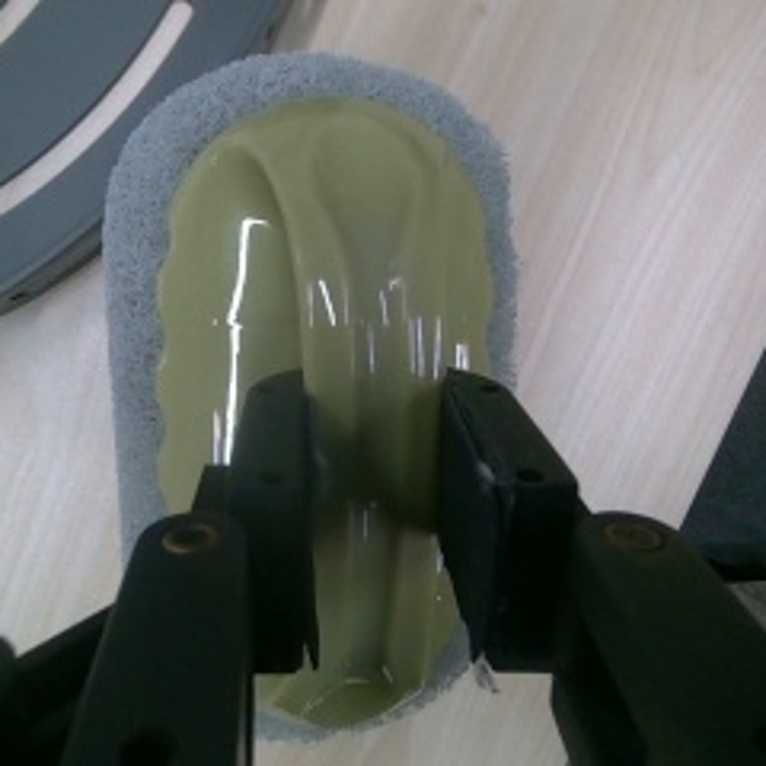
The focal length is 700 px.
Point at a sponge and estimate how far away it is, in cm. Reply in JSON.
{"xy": [307, 154], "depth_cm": 10.4}
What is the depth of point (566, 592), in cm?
7.6
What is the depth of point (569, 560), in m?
0.074
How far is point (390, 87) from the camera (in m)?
0.121
